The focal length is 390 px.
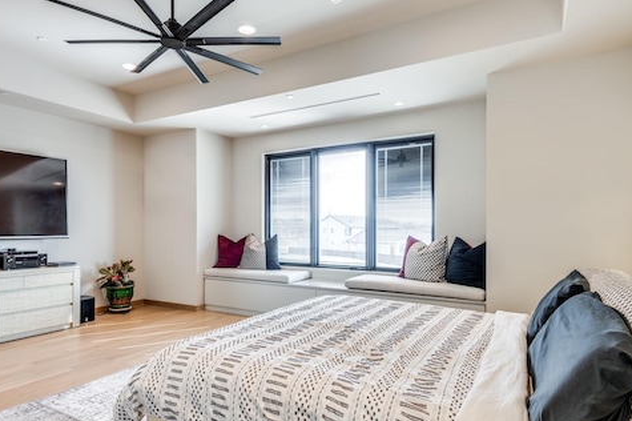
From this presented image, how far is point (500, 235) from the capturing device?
3.48m

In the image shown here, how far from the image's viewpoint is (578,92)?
10.7 feet

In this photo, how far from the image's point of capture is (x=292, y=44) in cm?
377

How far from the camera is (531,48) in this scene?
309 cm

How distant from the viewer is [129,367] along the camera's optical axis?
3.22 m

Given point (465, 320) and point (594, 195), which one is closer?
point (465, 320)

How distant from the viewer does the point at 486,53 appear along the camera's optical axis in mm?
3164

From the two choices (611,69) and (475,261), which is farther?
(475,261)

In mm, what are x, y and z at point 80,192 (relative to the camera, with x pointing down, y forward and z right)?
(-229, 4999, -3112)

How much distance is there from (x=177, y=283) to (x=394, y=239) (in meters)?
3.12

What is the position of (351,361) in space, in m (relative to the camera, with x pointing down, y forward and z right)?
(0.69, 1.72, 0.16)

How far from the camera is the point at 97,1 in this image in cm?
302

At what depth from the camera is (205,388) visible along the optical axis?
1653mm

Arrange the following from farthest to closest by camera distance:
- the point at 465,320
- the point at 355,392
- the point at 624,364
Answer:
the point at 465,320
the point at 355,392
the point at 624,364

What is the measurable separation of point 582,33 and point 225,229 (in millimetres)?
4800

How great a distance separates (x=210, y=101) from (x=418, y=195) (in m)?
2.74

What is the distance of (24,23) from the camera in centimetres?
330

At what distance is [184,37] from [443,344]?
2.60 m

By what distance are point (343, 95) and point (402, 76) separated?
714 mm

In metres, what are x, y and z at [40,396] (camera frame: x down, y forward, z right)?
(1.32, 2.62, -1.96)

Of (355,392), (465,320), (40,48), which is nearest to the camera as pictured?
(355,392)

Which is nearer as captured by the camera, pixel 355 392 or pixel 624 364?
pixel 624 364

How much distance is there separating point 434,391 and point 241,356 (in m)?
0.85
